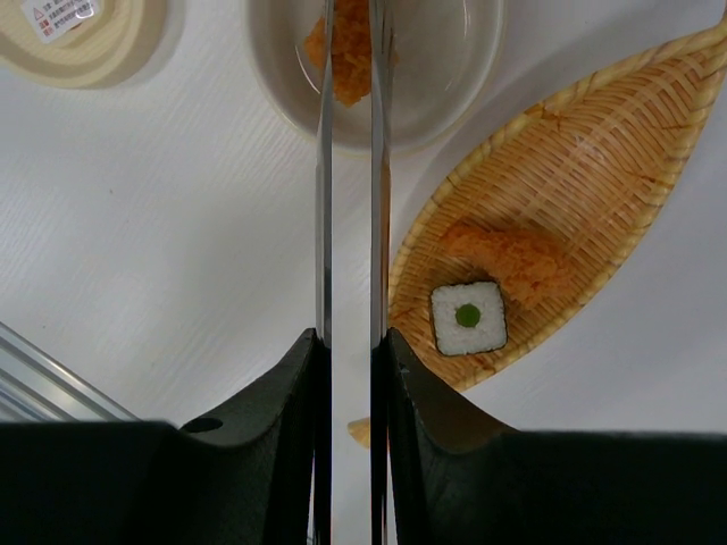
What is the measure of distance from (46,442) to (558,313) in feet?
0.86

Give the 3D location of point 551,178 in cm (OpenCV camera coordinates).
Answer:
(10.4, -5.4, 24.5)

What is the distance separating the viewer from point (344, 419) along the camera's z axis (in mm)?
342

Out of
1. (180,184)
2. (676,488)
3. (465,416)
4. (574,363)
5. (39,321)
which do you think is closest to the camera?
(676,488)

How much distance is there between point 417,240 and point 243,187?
0.11 meters

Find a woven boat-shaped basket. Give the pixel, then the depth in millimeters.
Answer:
[591, 158], 235 millimeters

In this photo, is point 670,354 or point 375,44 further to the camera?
point 670,354

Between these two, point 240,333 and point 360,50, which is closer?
point 360,50

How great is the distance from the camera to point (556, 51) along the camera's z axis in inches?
8.86

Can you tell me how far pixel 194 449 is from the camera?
4.0 centimetres

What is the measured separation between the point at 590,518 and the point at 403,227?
24.7 cm

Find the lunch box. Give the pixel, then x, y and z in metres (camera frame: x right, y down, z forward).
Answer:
[454, 80], at (0.047, -0.102, 0.230)

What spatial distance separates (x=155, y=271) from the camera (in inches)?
12.01

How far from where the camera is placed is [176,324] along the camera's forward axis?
12.65 inches

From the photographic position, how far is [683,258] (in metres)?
0.26

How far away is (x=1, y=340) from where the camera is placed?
0.35 m

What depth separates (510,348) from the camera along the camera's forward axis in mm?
268

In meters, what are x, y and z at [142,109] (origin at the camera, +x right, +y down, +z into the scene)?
(-0.130, -0.098, 0.260)

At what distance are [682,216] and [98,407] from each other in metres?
0.44
